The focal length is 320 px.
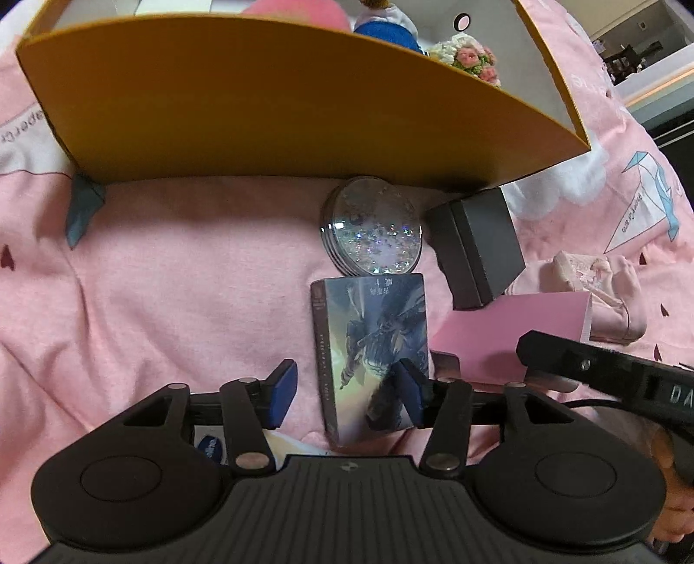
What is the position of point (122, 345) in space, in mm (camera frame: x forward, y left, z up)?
(123, 106, -26)

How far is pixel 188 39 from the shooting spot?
0.222 feet

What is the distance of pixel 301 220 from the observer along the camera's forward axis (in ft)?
0.591

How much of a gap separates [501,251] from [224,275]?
189 mm

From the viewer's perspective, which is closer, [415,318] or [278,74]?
[278,74]

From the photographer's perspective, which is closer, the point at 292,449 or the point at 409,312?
the point at 292,449

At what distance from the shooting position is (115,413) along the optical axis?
11.3 cm

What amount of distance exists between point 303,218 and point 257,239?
1.21 inches

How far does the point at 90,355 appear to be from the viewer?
113 mm

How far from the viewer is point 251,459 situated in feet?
0.197

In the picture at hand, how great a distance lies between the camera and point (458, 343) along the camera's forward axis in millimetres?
199

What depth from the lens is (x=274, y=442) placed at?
5.72 inches

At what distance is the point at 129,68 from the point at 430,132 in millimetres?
141

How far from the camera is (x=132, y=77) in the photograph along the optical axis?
7.4 centimetres

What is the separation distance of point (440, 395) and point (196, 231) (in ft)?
0.448

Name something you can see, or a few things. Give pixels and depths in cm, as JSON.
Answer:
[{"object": "round glitter compact", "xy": [373, 230], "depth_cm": 19.4}, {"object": "dark grey box", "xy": [477, 247], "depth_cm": 20.0}, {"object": "picture-printed card box", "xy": [373, 347], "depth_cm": 16.1}, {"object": "pink bedspread", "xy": [173, 282], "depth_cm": 14.0}, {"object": "orange container", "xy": [260, 99], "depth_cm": 10.9}]

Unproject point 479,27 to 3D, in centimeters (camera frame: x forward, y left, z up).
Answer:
(21.3, -12.6, 25.0)
